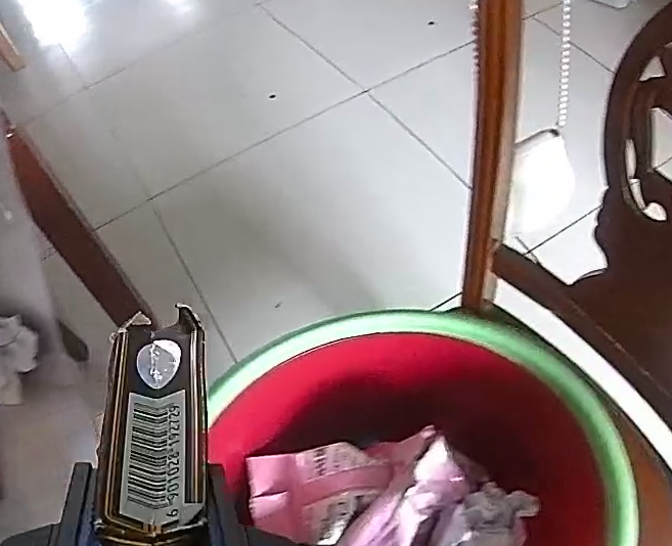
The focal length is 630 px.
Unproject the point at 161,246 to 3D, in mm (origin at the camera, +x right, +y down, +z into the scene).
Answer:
(-368, -57, 1299)

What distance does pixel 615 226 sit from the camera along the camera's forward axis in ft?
1.51

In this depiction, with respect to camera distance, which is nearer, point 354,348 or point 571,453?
point 571,453

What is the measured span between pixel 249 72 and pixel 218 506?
164.7 cm

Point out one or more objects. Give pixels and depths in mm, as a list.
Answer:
- barcoded brown wrapper (152, 441): 109 mm

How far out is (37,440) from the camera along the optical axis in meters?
0.26

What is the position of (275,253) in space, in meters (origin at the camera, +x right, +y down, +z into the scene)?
(-0.120, -0.039, 1.253)

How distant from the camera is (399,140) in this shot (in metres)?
1.40

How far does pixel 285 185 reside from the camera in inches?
53.52

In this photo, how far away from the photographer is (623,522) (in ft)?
0.87

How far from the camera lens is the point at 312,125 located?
146.6 centimetres

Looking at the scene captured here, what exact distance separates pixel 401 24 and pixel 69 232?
1.19 meters

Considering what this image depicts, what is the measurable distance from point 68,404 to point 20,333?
0.05 metres

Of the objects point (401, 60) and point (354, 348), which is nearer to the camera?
point (354, 348)

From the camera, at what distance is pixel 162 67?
1715mm

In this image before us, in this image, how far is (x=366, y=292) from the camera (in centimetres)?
117.7

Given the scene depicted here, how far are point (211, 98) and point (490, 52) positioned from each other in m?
1.25

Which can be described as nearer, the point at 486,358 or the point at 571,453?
the point at 571,453
